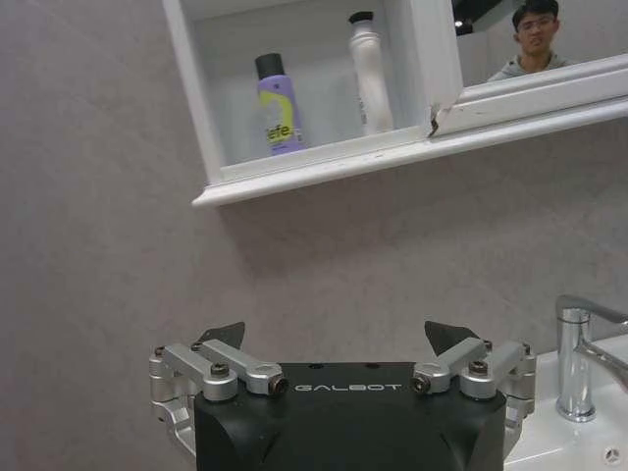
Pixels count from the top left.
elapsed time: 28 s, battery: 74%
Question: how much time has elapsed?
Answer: 28 seconds have elapsed.

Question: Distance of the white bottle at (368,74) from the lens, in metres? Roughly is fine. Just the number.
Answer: 0.48

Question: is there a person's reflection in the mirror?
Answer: yes, a person shows up in the mirror.

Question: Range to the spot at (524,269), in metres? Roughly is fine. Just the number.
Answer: 0.63

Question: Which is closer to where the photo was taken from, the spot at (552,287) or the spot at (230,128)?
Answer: spot at (230,128)

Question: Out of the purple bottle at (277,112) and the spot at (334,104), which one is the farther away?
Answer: spot at (334,104)

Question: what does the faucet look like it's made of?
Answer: shiny metal, maybe chrome

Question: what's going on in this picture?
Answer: a robot gripper is facing a grey bathroom wall with a white cabinet holding two bottles, a mirror and a sink with a tap.

